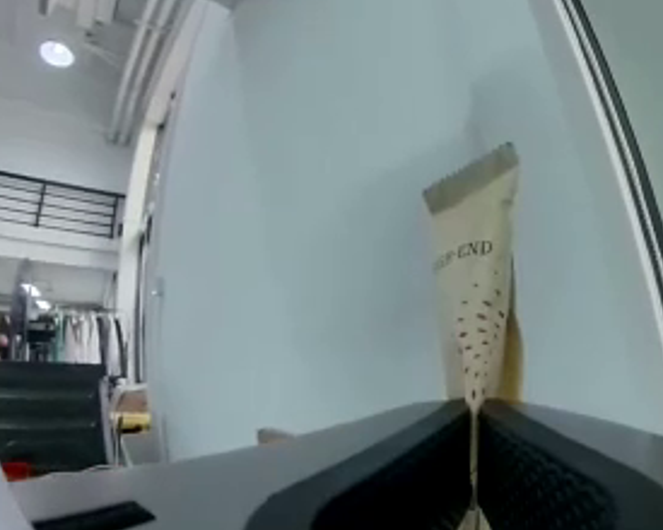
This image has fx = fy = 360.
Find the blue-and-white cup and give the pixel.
Can't see any blue-and-white cup.
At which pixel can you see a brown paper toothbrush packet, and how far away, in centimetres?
(471, 261), 12.3 cm
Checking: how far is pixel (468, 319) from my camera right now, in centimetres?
About 11.9 cm.
